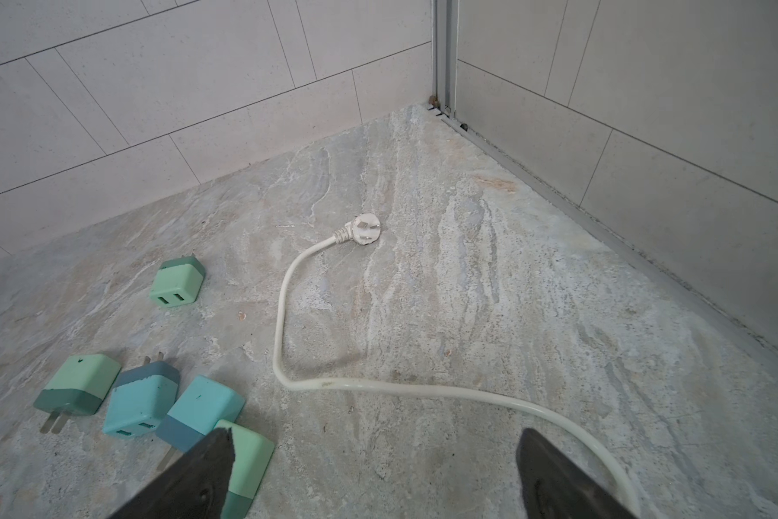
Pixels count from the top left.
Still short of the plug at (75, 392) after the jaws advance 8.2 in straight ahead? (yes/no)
no

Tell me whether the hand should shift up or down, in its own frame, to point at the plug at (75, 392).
down

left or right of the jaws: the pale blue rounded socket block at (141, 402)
left

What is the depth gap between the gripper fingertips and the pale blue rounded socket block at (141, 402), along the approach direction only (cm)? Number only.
10.2

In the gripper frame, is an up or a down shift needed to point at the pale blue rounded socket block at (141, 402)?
down

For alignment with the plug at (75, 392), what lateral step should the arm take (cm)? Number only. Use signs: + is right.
-24.3

